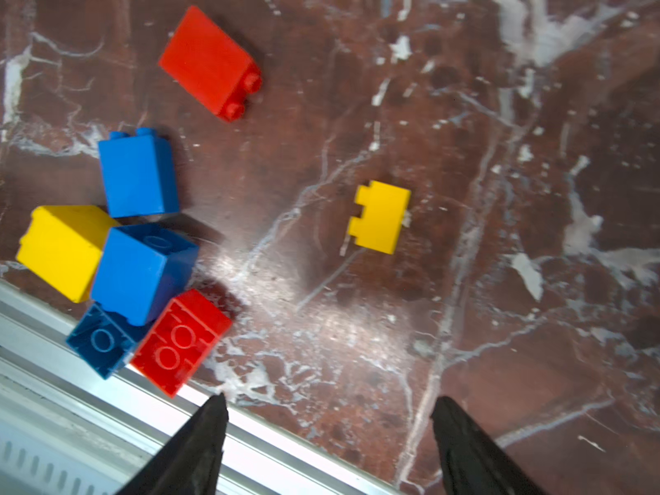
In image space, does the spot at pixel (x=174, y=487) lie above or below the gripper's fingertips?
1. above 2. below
2.
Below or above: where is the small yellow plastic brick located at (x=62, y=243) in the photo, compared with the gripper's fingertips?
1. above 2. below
1.
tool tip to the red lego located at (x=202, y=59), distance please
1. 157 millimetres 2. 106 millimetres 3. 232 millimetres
1.
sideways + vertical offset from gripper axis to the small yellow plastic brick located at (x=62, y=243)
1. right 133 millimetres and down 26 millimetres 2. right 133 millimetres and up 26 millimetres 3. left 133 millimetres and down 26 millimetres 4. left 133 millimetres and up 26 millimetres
4.
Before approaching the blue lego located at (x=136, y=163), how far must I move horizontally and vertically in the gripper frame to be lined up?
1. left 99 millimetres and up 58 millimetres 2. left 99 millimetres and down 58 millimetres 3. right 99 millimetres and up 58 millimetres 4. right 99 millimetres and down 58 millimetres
1.
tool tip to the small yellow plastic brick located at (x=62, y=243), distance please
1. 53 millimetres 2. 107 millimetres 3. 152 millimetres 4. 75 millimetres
3.
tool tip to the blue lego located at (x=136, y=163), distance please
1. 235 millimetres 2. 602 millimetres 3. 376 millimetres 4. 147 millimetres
4.
